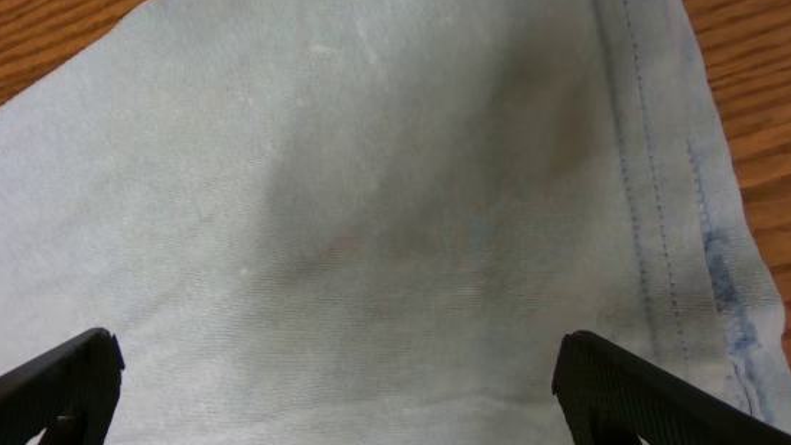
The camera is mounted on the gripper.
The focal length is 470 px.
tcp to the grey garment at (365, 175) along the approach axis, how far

The grey garment at (365, 175) is 6.2 centimeters ahead.

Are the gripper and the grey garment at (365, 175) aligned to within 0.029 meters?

Yes

